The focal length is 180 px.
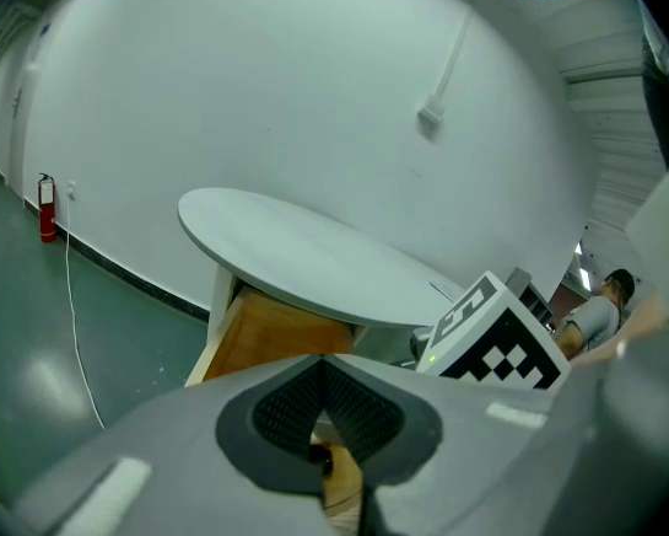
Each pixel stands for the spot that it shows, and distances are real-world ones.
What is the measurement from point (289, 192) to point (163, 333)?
878 mm

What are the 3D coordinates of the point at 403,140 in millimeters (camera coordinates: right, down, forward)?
(267, -474, 598)

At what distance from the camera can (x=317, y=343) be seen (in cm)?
37.4

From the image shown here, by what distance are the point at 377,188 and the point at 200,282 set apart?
2.873ft

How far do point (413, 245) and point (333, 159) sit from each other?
485 mm

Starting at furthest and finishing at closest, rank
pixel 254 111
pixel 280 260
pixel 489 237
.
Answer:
pixel 489 237 > pixel 254 111 > pixel 280 260

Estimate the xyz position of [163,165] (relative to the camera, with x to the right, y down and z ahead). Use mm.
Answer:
(-678, -414, 506)

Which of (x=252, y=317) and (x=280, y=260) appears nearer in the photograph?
(x=280, y=260)

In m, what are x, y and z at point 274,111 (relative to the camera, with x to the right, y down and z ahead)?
(-0.199, -0.548, 0.504)

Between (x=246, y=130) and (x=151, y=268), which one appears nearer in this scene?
(x=246, y=130)

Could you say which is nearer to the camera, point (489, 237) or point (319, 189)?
point (319, 189)

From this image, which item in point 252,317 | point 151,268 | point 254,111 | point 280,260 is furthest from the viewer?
point 151,268

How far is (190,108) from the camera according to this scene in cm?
43.8

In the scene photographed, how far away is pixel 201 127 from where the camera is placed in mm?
480

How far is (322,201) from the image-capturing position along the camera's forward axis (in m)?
0.661

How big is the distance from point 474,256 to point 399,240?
0.465m

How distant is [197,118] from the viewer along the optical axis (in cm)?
46.1

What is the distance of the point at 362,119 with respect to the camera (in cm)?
55.4

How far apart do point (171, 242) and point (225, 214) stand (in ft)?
2.240

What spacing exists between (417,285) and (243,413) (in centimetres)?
40.5

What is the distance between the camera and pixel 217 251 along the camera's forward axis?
0.155 metres

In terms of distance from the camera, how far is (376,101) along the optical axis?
0.527 metres

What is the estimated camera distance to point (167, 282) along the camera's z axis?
0.715 meters
